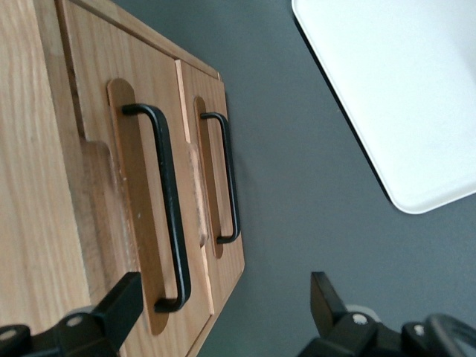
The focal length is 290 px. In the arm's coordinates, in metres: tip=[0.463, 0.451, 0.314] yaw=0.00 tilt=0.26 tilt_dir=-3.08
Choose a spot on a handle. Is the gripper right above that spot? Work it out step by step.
Handle: at (166, 305)
Spot straight below the gripper: (288, 182)
Error right in the image ≈ -0.068 m
Error up in the image ≈ -0.058 m
Image right, in the arm's axes = (cos(yaw), sin(yaw)) = (cos(0.00), sin(0.00)) = (1.000, 0.000)
Image up, in the arm's axes = (-sin(yaw), cos(yaw)) = (0.000, 1.000)
Move = error right × image right + error up × image up = -0.068 × (1.000, 0.000) + (-0.058) × (0.000, 1.000) = (-0.068, -0.058) m
Target = tip + move = (0.463, 0.451) + (-0.068, -0.058) = (0.395, 0.393) m
Length of the move = √((-0.068)² + (-0.058)²) = 0.089 m
Lined up (within 0.02 m)? 0.089 ≥ 0.02, so no
